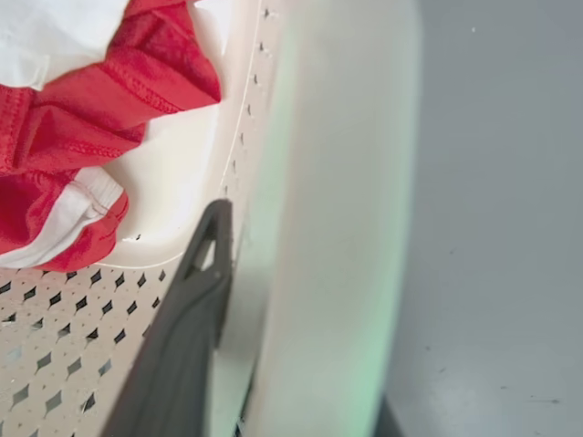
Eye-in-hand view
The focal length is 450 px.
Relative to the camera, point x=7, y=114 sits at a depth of 14.1 cm.
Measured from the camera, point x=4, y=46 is 13.4 cm away.
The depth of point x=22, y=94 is 14.2 cm.
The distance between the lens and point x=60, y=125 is 15.6 cm.
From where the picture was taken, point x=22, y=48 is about 13.6 cm away.
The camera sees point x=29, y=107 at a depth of 14.6 cm.
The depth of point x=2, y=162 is 14.4 cm.
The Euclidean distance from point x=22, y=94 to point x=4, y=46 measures 1.6 cm.
